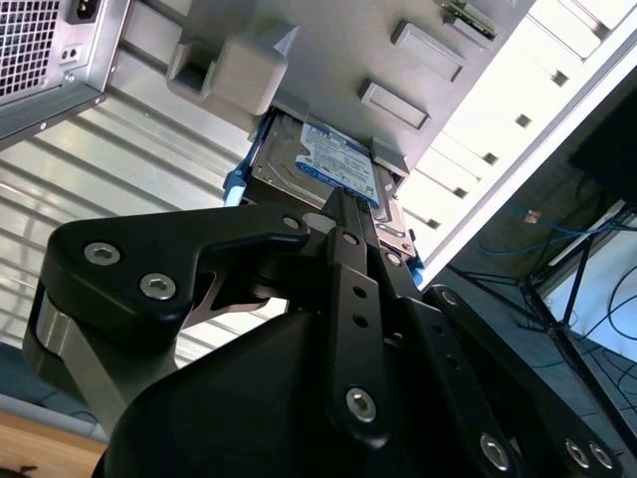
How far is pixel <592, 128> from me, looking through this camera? about 1.16 m
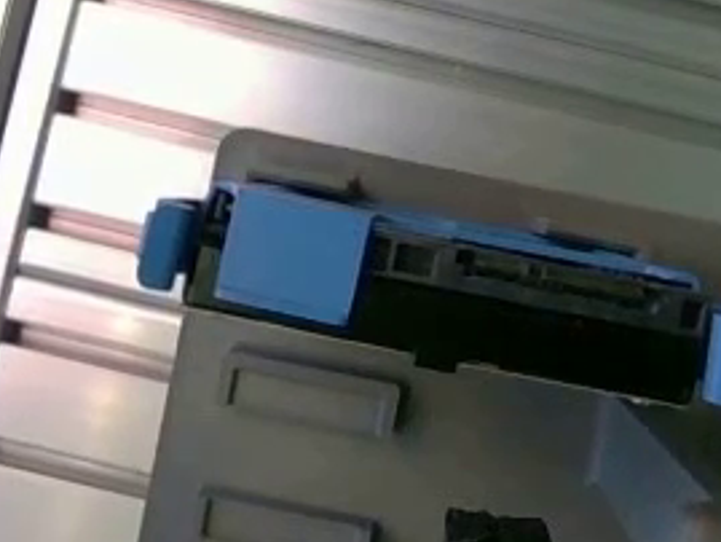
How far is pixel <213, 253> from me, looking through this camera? about 0.20 m
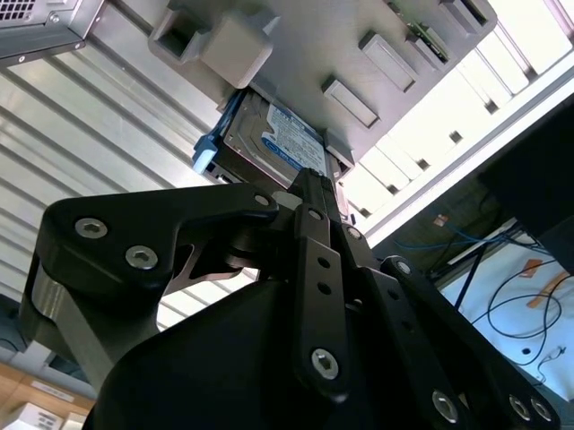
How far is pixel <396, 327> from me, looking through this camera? about 0.08 m
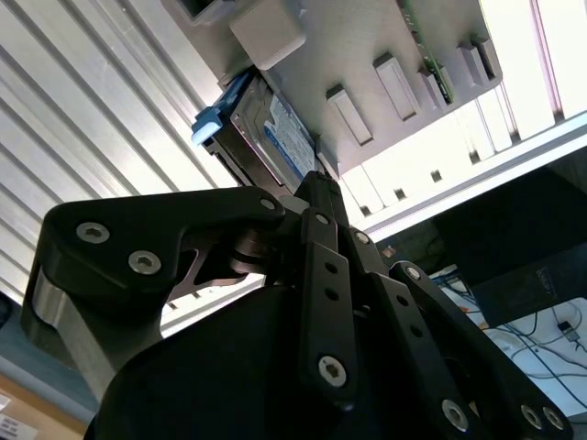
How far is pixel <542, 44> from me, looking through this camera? about 0.30 m
